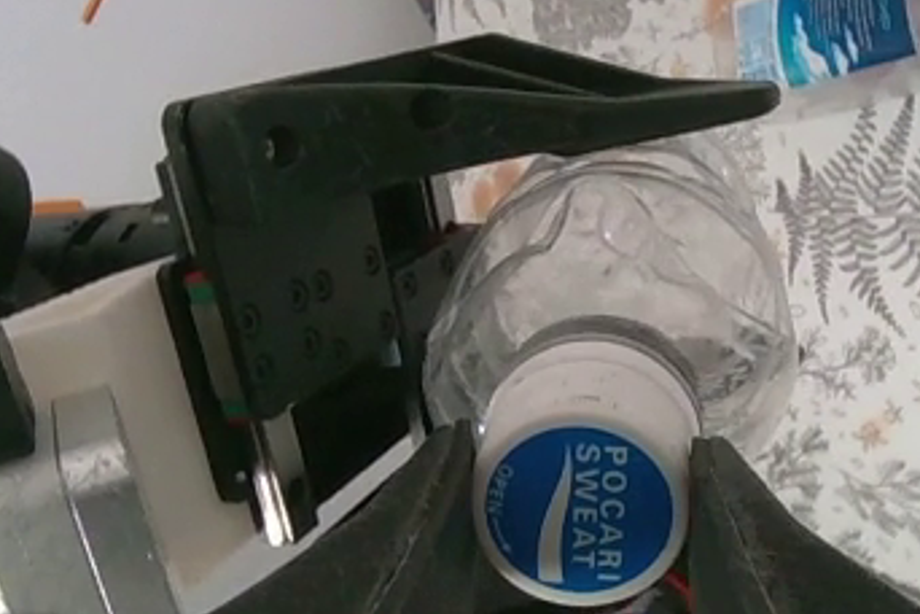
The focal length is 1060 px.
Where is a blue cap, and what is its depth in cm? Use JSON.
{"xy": [587, 496], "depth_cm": 13.0}
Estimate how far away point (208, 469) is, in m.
0.205
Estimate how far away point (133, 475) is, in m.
0.153
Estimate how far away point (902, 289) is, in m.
0.437
